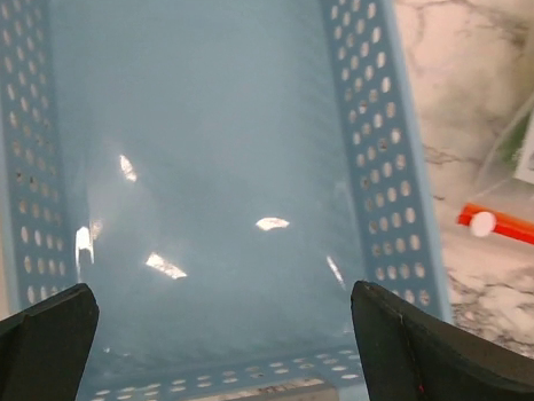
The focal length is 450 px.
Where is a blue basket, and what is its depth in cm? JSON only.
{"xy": [209, 149], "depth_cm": 30.5}
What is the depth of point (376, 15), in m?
0.25
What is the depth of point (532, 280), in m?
0.32
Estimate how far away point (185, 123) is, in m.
0.31
